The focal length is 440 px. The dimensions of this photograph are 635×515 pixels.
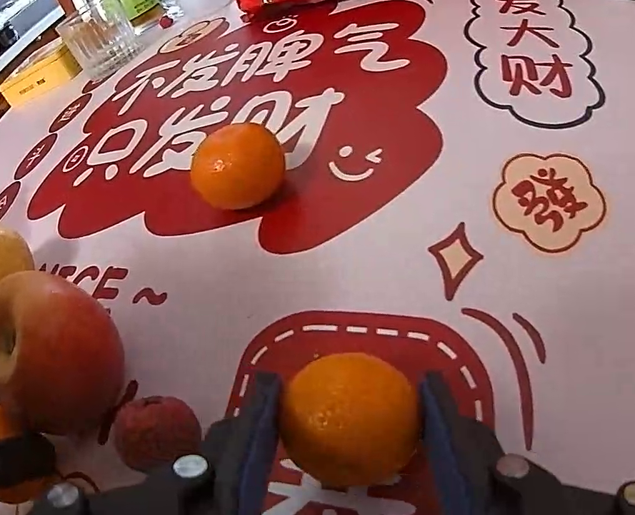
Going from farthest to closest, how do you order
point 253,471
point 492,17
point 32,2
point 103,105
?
point 32,2
point 103,105
point 492,17
point 253,471

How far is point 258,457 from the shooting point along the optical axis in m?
0.09

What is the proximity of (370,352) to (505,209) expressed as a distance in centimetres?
8.1

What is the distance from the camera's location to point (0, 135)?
1.616 feet

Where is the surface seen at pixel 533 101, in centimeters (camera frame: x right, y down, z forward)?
(11.4, -8.5, 20.2)

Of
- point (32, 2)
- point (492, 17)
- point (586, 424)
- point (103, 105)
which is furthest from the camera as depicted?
point (32, 2)

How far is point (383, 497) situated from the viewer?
0.12 meters

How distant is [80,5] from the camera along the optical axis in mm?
539

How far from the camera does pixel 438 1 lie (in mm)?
307

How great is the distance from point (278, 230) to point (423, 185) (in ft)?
0.22

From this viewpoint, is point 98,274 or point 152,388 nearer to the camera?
point 152,388

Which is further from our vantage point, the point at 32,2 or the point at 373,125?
the point at 32,2

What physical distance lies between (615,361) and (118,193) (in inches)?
11.09

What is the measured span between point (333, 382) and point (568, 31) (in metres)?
0.28

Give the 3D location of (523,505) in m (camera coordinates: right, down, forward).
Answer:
(0.036, 0.044, 0.062)

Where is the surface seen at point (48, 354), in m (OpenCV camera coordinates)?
(-0.097, 0.034, 0.132)

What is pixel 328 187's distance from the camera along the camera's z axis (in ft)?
0.67

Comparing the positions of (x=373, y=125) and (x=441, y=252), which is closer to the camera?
(x=441, y=252)

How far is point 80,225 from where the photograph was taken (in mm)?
257

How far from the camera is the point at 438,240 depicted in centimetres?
16.8

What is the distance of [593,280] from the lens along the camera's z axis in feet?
0.45

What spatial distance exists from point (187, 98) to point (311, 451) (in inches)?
11.47

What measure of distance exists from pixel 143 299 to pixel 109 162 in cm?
15.0
